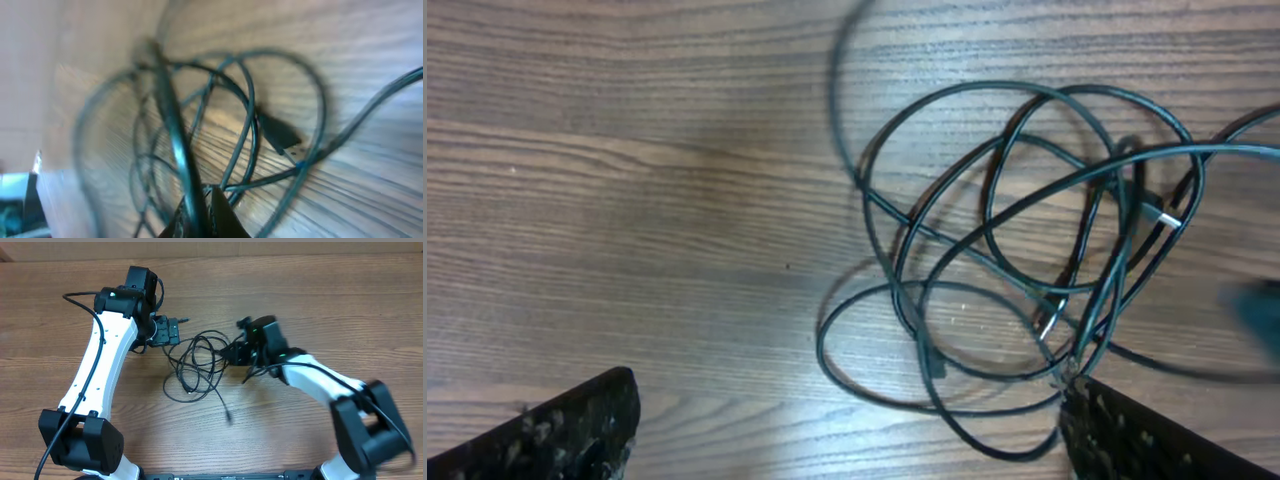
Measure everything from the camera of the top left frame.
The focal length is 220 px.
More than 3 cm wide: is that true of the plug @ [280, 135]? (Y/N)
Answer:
N.
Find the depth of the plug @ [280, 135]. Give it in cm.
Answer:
15.1 cm.
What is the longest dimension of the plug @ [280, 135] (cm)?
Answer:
4.6 cm.
